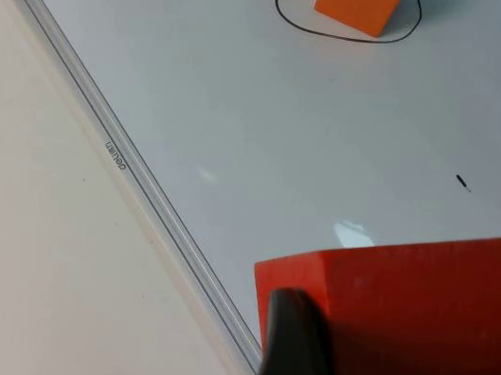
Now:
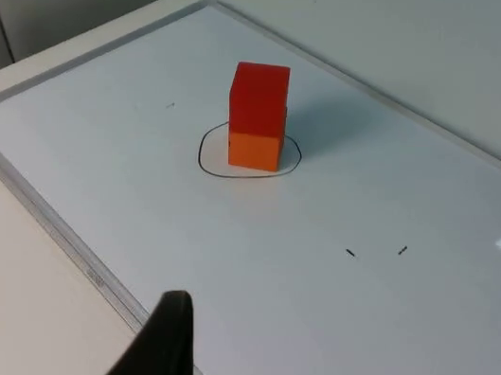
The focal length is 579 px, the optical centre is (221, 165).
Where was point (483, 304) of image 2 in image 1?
out of view
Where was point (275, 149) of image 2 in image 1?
[389, 5]
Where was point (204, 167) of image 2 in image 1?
[280, 8]
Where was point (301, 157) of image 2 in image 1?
[421, 19]
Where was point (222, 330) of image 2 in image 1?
[270, 254]
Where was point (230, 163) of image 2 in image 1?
[318, 10]
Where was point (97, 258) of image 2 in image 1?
[119, 121]
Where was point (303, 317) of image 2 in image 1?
hidden
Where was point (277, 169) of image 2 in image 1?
[382, 33]
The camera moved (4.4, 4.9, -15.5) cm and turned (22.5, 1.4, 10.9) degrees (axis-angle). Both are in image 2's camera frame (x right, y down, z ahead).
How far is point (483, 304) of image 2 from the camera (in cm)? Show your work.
Match in image 1: out of view, so can't triangulate
Estimated depth ~ 48.2 cm
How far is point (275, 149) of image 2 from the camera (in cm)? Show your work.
Match in image 1: (389, 5)
Lens distortion: small
Corrected for the turn = (389, 5) rotated by (-22.5, -1.4, -10.9) degrees = (357, 209)
Parallax in x = 357 - 275 = 82 px
Pixels from centre = 357 - 221 = 136 px
Depth = (focal length * move right - pixels from centre * move ahead) / parallax = (579 * 4.4 - 136 * (-15.5)) / 82 = (2547.6 - (-2108)) / 82 = 4655.6 / 82 = 56.8 cm
